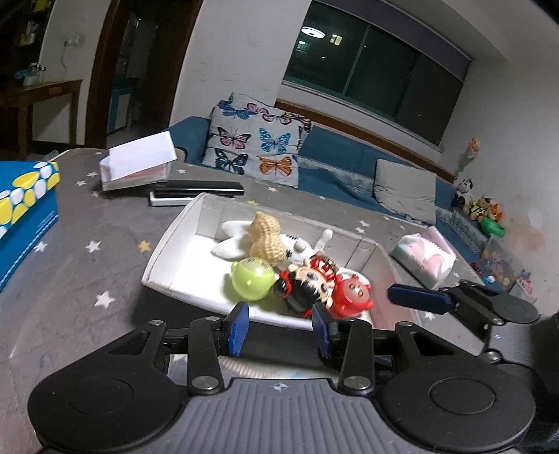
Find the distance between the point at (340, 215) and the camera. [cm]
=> Approx. 57.9 cm.
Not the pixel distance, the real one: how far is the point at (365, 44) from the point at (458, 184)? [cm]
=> Approx. 170.1 cm.
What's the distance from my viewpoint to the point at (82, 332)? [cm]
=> Approx. 18.4 cm.
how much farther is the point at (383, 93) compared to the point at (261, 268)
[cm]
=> Approx. 193.4 cm.
